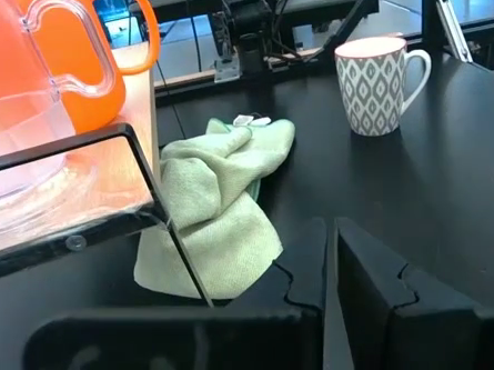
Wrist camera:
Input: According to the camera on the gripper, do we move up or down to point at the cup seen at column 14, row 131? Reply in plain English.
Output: Go up to aim at the cup seen at column 14, row 131.
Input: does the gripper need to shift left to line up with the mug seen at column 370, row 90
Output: no
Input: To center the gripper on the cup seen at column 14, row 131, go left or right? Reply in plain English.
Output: Left, as far as I can tell.
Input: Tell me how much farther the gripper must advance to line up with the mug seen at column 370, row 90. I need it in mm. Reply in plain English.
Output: 333 mm from the fingertips.
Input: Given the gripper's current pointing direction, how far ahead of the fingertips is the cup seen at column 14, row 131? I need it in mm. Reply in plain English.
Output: 40 mm forward.
